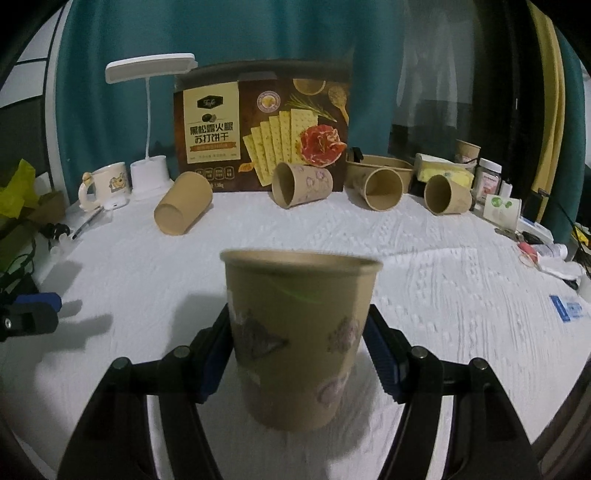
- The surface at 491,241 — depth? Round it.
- 28 centimetres.
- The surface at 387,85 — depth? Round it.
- 37 centimetres.
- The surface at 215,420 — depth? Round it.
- 10 centimetres.
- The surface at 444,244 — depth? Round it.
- 27 centimetres.
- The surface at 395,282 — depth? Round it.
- 21 centimetres.
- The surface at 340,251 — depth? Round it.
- 26 centimetres.
